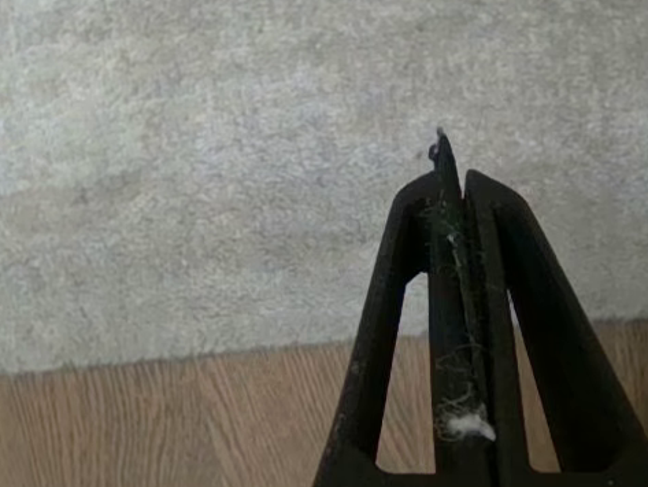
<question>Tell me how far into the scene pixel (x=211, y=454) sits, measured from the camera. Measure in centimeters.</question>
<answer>The depth is 57.9cm.</answer>
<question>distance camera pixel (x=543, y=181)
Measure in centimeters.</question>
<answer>Roughly 47.6cm from the viewpoint.</answer>
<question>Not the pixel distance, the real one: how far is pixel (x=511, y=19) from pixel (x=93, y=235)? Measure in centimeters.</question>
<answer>About 26.0cm, straight-line.</answer>
